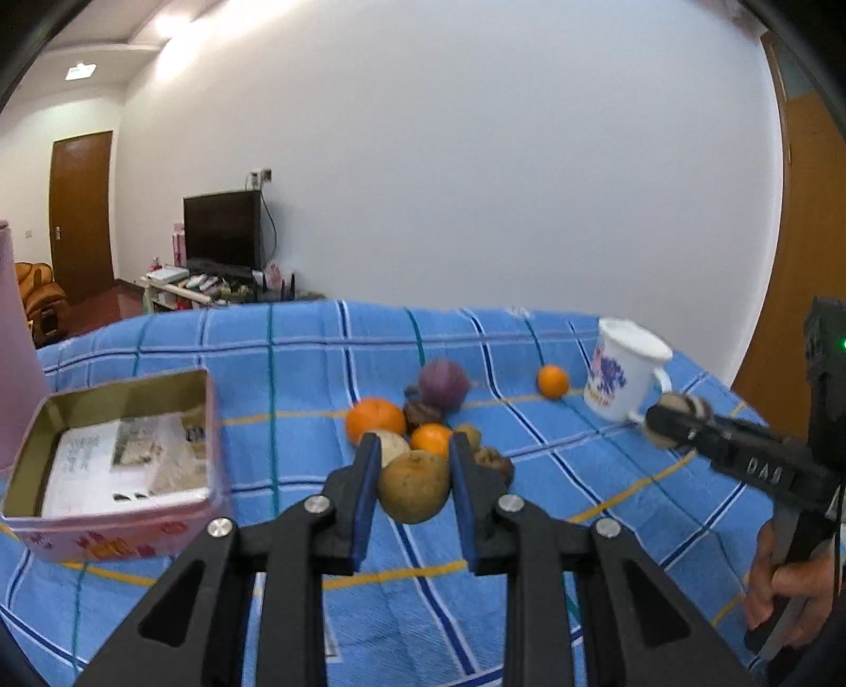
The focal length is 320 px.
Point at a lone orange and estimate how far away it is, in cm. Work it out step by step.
Pixel: (553, 382)
Edge pixels: (552, 364), (552, 400)
Size in the image = 400 − 364 = 36 px
Physical size ≈ 4.2 cm
Depth = focal length × physical size / size in the image = 320 × 4.2 / 36 = 37.3 cm
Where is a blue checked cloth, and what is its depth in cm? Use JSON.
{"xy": [296, 370], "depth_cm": 30.7}
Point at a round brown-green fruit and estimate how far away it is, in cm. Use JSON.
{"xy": [414, 486], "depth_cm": 10.0}
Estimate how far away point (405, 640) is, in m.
0.124
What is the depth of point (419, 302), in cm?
142.1
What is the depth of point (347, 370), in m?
0.323
